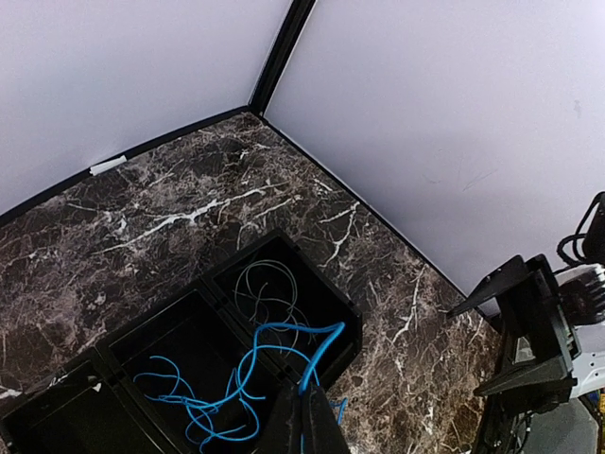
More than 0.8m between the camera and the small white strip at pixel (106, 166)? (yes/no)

No

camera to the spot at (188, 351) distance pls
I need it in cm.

Roughly 32.8cm.

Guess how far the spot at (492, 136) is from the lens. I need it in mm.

Its depth is about 467mm.

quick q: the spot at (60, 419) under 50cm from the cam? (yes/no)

Yes

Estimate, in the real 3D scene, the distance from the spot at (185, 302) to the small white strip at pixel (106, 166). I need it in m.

My estimate is 0.276m.

